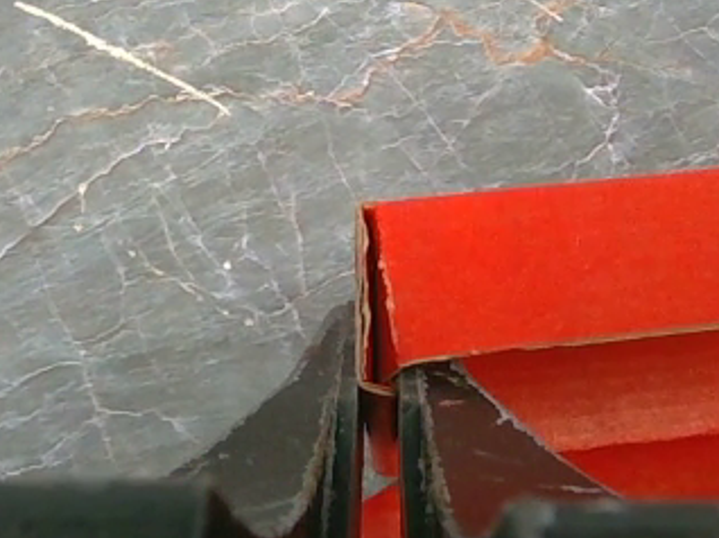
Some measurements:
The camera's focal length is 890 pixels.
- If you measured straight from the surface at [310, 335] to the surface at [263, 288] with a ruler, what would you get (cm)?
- Close to 1.6 centimeters.
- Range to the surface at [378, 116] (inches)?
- About 8.5 inches from the camera.
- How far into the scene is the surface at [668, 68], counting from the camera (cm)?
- Estimated at 21.8 centimeters.
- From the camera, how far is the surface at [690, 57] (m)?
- Somewhere near 0.220 meters.
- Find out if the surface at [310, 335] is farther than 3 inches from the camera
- yep
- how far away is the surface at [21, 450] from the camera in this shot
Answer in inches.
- I'd say 7.4 inches.
